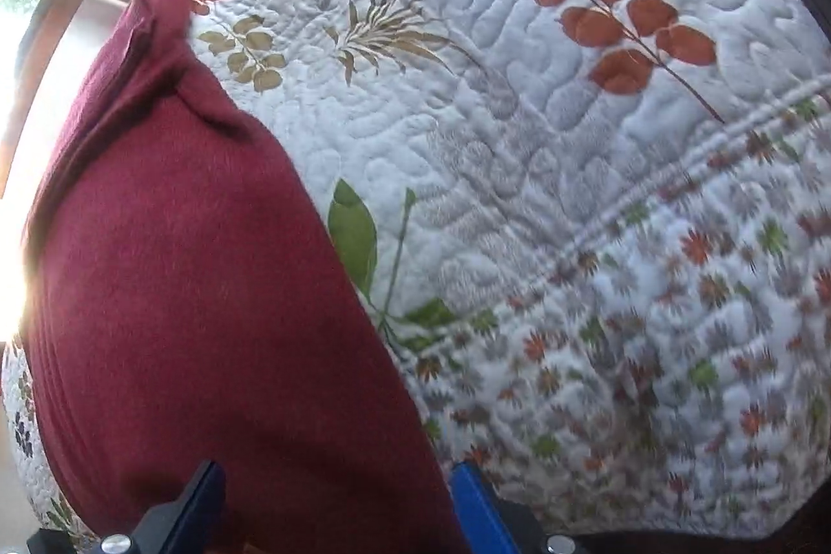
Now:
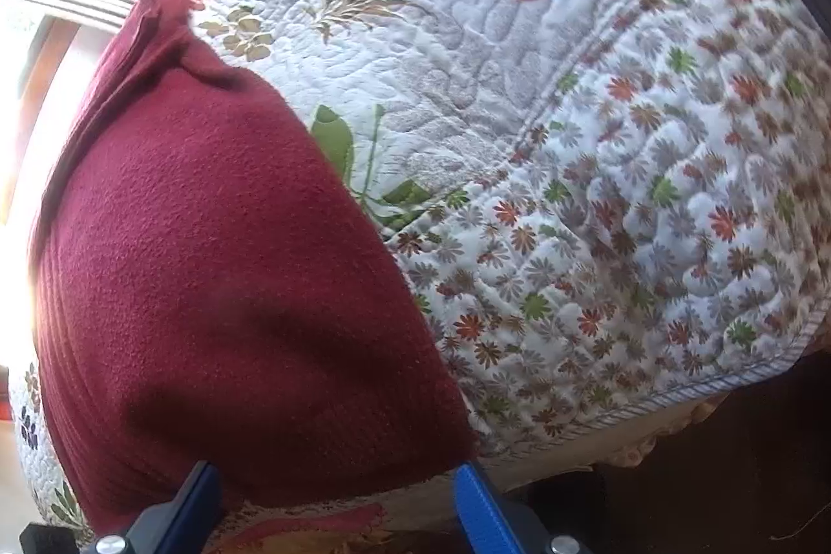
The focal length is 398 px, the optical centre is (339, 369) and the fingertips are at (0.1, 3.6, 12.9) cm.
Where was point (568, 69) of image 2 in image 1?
[641, 198]
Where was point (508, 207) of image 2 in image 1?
[539, 340]
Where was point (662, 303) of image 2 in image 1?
[669, 453]
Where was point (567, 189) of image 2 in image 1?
[605, 333]
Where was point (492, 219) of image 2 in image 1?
[519, 353]
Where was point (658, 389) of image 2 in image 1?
[646, 515]
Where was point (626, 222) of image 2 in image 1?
[656, 386]
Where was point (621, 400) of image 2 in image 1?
[610, 515]
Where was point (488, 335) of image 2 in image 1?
[495, 465]
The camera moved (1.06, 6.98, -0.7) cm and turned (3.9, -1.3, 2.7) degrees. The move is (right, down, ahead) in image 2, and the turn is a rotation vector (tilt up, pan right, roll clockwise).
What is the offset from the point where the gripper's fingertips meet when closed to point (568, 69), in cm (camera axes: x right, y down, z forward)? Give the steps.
Match in image 1: (641, 198)
Lens distortion: too large to triangulate
Depth ≈ 11.5 cm
Right of the camera ≈ 10.1 cm
Down from the camera ≈ -13.2 cm
Offset = (right, down, depth) - fingertips = (10.1, -13.2, 11.5) - (0.1, 3.6, 12.9) = (10.0, -16.8, -1.4) cm
Between the fingers? no
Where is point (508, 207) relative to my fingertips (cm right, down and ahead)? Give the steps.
Match in image 1: (539, 340)
Lens distortion: too large to triangulate
Depth ≈ 16.1 cm
Right of the camera ≈ 7.8 cm
Down from the camera ≈ -7.5 cm
Offset = (right, down, depth) - fingertips = (7.8, -7.5, 16.1) - (0.1, 3.6, 12.9) = (7.7, -11.1, 3.2) cm
Between the fingers? no
